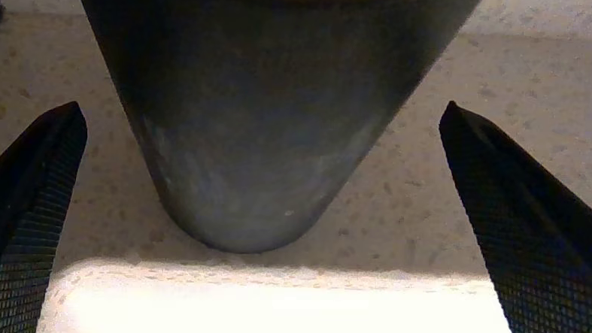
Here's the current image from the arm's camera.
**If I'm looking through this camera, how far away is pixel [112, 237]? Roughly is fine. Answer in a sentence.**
I'd say 164 millimetres.

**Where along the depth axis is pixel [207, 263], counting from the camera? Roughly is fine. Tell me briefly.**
Approximately 167 millimetres.

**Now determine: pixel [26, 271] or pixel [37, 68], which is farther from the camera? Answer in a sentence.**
I'd go with pixel [37, 68].

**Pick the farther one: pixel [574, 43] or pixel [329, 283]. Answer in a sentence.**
That would be pixel [574, 43].

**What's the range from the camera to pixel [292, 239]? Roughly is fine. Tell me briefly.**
167 millimetres from the camera.

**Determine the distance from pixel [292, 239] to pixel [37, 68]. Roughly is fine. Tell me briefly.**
Roughly 127 millimetres.

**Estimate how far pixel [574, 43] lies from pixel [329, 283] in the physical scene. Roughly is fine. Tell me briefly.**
Somewhere around 162 millimetres.

